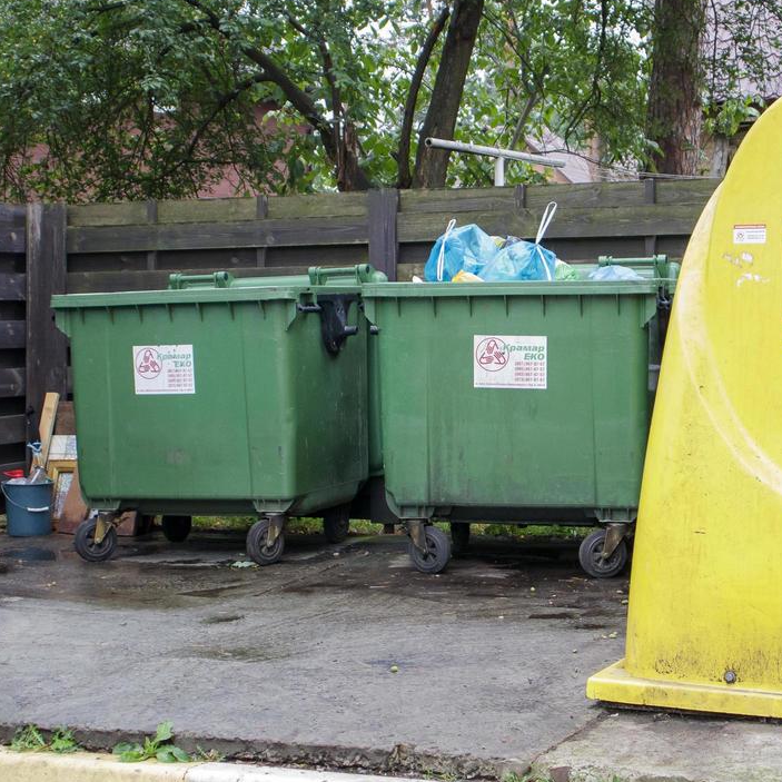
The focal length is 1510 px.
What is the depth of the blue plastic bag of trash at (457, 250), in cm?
745.3
